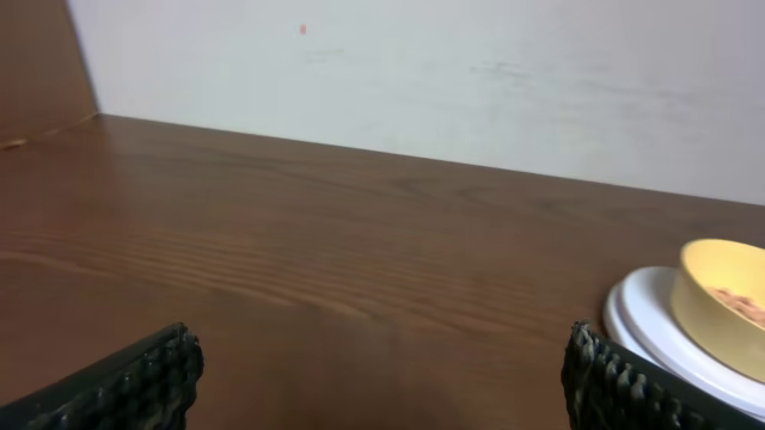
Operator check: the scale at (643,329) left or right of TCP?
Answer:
right
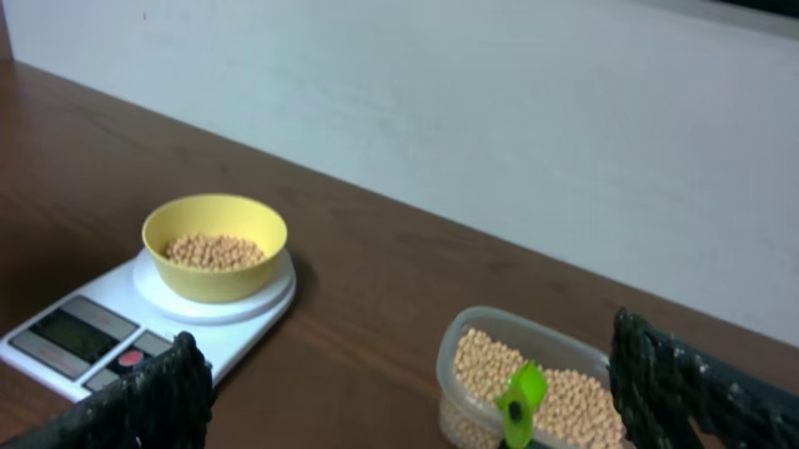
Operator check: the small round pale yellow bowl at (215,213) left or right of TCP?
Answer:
left
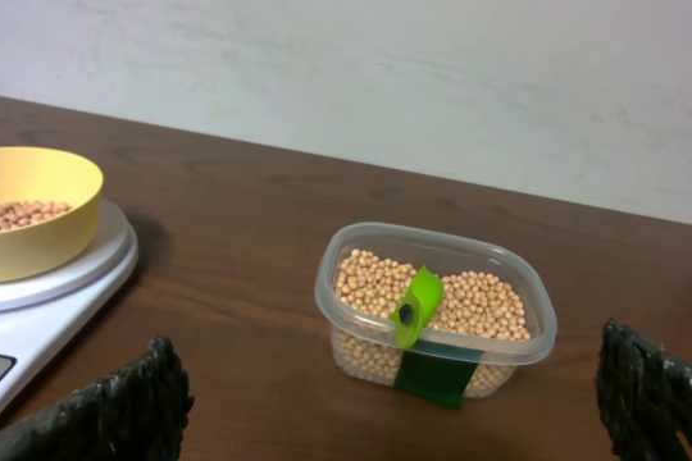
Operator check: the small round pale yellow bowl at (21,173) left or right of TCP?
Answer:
left
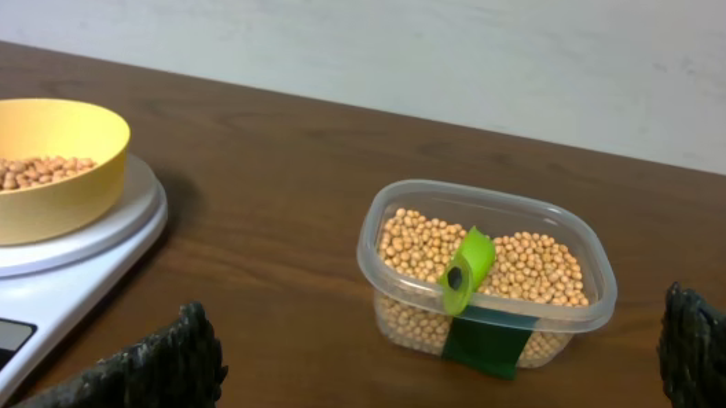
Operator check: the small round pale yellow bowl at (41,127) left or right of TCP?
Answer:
left
